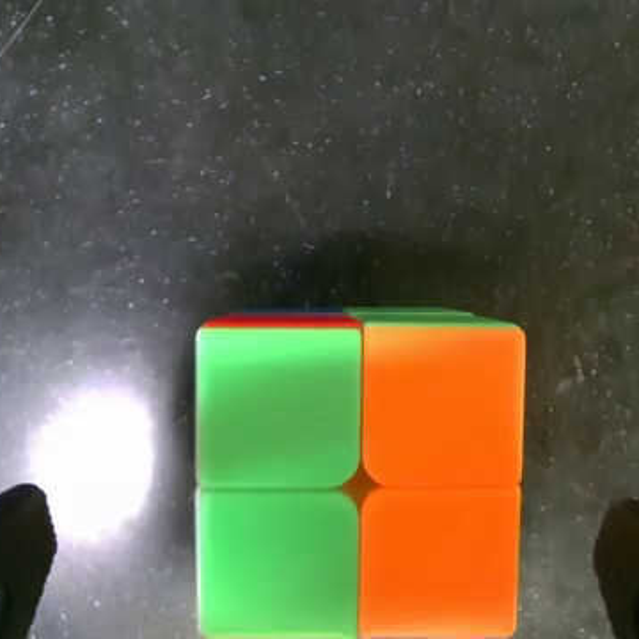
**Question:** what's the in-plane offset to the small colour cube near (361, 471) from the tool tip's line
Report lengths in centimeters.
**Answer:** Right by 1 centimetre, up by 1 centimetre.

